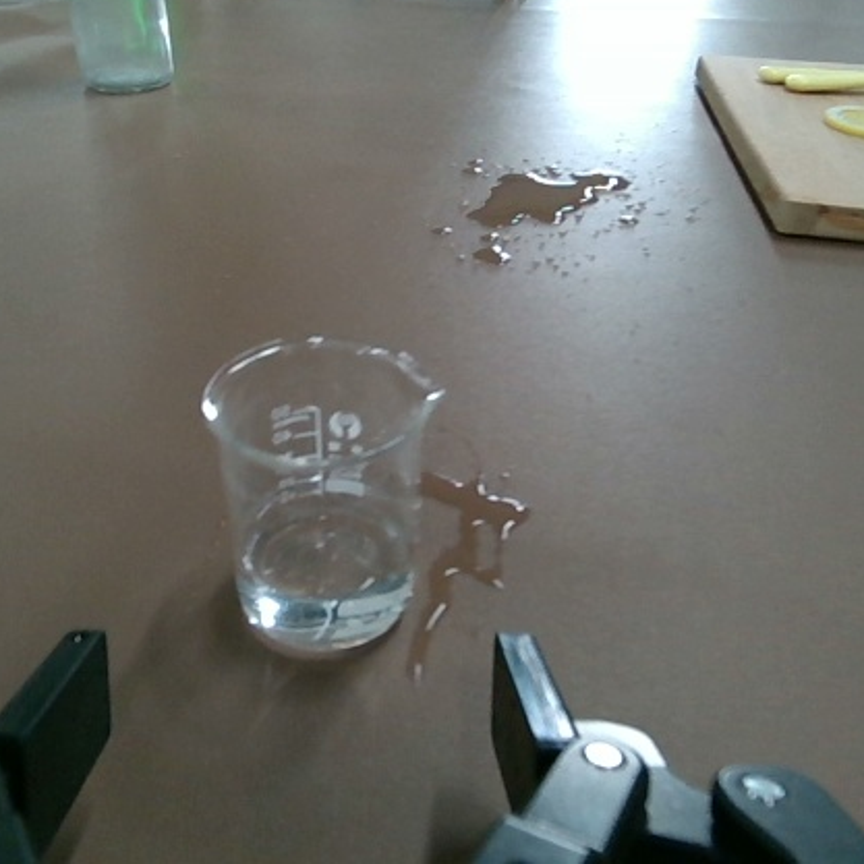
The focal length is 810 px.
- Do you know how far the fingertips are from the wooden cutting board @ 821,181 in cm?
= 37.3
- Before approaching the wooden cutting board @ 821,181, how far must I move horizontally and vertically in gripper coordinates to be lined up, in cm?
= 24.5 to the right and 12.7 up
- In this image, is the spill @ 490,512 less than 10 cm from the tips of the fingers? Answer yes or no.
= Yes
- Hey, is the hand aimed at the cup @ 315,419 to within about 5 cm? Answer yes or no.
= Yes
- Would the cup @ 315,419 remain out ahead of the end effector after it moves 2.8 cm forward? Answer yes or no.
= Yes
